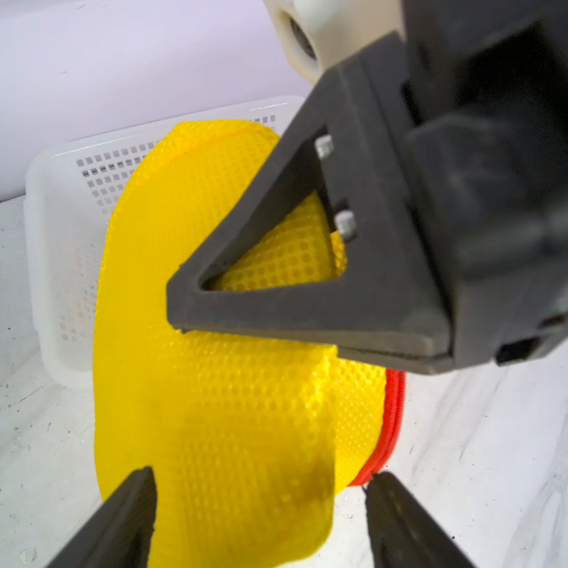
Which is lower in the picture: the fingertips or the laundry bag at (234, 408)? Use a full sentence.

The fingertips are lower in the picture.

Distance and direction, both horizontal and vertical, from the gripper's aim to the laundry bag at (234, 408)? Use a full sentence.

Centering the claw on the laundry bag at (234, 408) means moving it 1.0 cm to the left and 1.1 cm up.

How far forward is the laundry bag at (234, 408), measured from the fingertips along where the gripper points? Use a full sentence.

The forward distance from the fingertips along the approach axis to the laundry bag at (234, 408) is 1.8 cm.

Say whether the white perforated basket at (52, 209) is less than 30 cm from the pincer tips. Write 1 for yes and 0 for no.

0

